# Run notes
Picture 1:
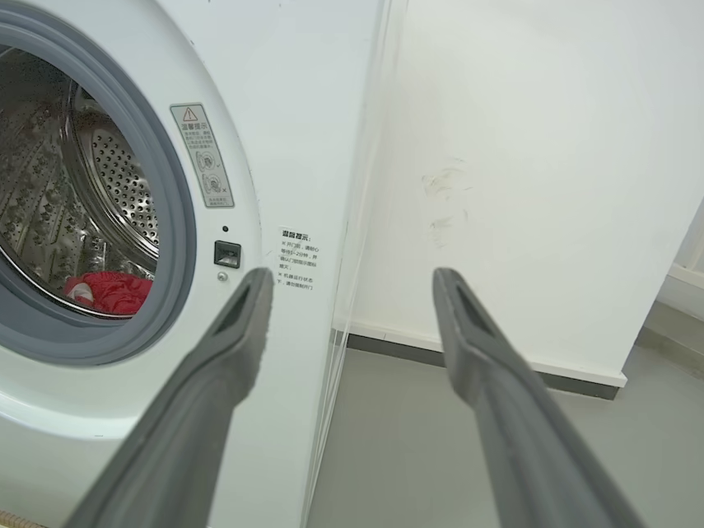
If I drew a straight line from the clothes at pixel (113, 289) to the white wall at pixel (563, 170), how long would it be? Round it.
86 centimeters
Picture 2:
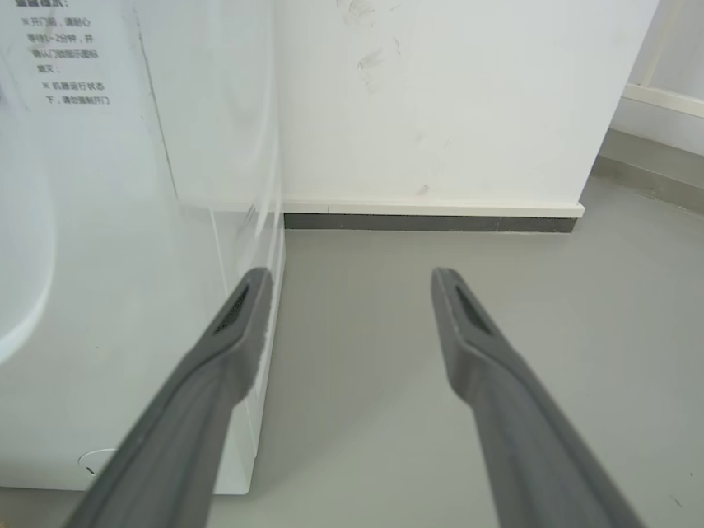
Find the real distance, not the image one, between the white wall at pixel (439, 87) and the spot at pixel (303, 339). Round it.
53 centimeters
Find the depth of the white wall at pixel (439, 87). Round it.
77 centimeters
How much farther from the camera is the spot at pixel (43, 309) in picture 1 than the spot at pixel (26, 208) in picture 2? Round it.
24 centimeters
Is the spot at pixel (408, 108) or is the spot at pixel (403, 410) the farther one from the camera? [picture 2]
the spot at pixel (408, 108)
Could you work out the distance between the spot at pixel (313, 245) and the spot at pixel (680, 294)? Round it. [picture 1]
158 centimeters
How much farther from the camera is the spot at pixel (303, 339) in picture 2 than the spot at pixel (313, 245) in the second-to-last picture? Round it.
38 centimeters
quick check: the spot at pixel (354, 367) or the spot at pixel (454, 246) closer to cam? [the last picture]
the spot at pixel (354, 367)
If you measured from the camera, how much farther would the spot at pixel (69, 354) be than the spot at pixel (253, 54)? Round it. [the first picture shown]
15 centimeters
